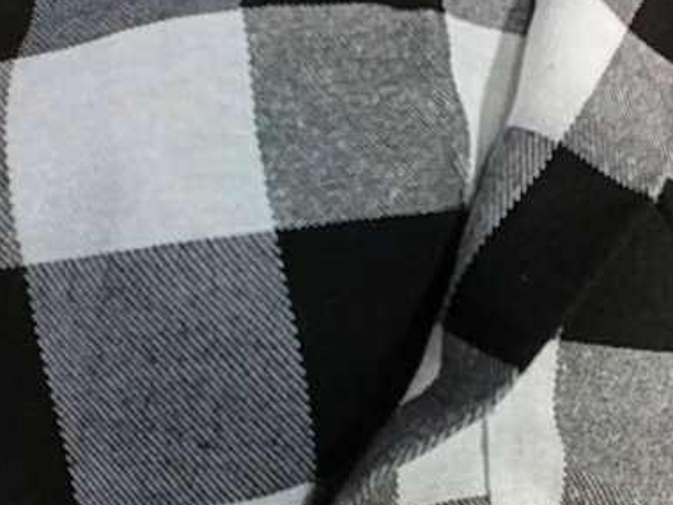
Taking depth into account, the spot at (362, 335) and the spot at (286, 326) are 1.3 cm apart.
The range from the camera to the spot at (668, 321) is 11.5 cm.
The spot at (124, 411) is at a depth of 8.6 cm.
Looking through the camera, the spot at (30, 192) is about 8.7 cm away.
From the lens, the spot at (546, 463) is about 10.1 cm away.
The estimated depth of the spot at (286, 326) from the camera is 9.2 cm.
